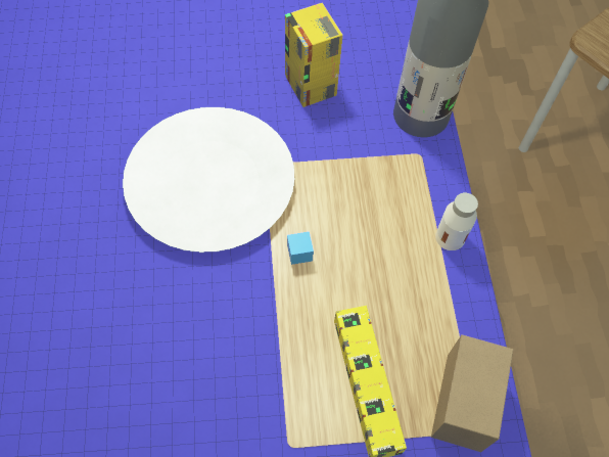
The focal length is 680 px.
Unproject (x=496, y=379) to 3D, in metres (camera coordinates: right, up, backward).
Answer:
(0.223, -0.176, -0.794)

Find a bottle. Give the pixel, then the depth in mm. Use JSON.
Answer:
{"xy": [457, 222], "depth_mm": 902}

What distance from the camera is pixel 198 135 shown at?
40.96 inches

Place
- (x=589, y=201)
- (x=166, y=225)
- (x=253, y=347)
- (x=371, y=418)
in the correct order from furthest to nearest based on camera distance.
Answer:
(x=589, y=201) → (x=166, y=225) → (x=253, y=347) → (x=371, y=418)

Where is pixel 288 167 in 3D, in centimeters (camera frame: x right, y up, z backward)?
(-2.3, 9.0, -100.5)

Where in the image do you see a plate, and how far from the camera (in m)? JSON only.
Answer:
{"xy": [208, 179], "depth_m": 1.007}

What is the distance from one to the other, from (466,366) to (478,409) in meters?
0.051

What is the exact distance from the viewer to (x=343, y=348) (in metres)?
0.865

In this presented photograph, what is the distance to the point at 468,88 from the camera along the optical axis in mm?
2241

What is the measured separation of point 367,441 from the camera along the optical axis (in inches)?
32.02

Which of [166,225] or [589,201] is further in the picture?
[589,201]

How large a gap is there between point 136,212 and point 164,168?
0.089 m

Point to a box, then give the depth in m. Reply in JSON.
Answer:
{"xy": [472, 394], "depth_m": 0.785}

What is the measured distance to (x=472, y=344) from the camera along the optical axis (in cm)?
81.4

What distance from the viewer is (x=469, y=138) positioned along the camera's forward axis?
2.145 meters

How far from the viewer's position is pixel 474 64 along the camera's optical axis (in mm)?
2290

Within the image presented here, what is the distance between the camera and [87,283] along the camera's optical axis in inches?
36.54

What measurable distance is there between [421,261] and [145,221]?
1.284 feet

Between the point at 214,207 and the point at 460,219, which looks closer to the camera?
the point at 460,219

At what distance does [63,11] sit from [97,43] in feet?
0.321
